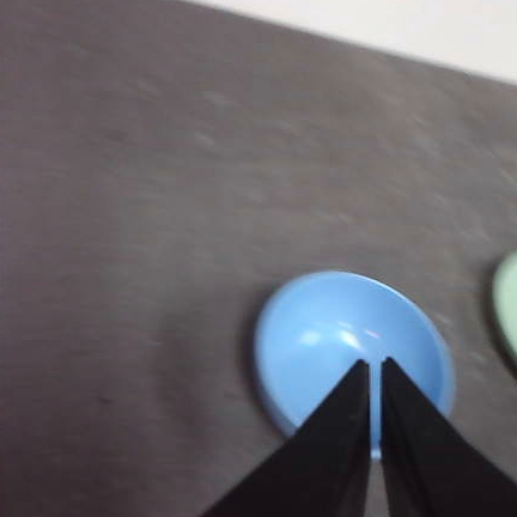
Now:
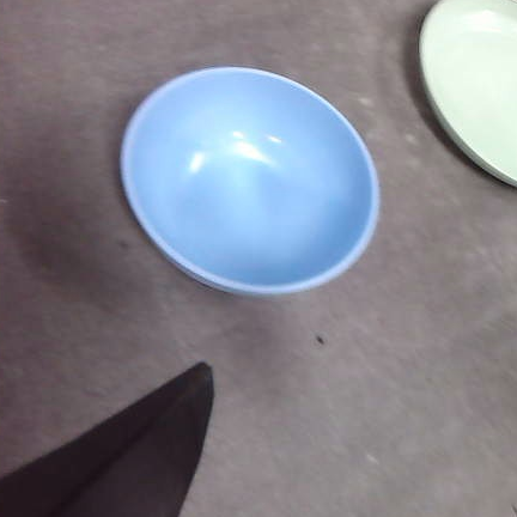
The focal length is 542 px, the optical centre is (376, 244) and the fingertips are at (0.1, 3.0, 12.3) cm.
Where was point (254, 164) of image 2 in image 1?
[353, 351]
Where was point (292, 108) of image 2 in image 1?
[393, 312]
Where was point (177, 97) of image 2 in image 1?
[311, 287]
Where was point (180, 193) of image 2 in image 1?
[291, 361]
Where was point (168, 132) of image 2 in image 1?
[296, 314]
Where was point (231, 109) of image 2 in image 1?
[347, 305]
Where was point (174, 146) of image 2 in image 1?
[296, 325]
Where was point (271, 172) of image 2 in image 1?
[365, 361]
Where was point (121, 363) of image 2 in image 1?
[198, 494]
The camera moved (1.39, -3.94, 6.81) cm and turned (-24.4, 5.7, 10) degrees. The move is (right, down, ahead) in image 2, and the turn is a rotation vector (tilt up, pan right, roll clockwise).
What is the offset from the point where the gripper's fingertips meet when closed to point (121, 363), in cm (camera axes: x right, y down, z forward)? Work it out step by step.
Match in image 1: (198, 494)
Lens distortion: small
With the camera's turn undone = (198, 494) rotated by (24.4, -5.7, -10) degrees = (182, 281)
Disparity in y = 281 - 363 = -82 px
Pixels from centre = 281 - 244 = 37 px
Depth = (focal length * move down - pixels from centre * move ahead) / disparity = (542 * (-3.94) - 37 * 6.81) / (-82) = (-2135.48 - 251.97) / (-82) = -2387.45 / (-82) = 29.1 cm
Right of the camera = (x - centre x) * depth / focal length = (121 - 376) * 29.1 / 542 = -13.7 cm
Down from the camera = (y - centre y) * depth / focal length = (363 - 244) * 29.1 / 542 = 6.4 cm
Offset = (right, down, depth) - fingertips = (-13.7, 6.4, 29.1) - (0.1, 3.0, 12.3) = (-13.8, 3.4, 16.8) cm
Between the fingers? no
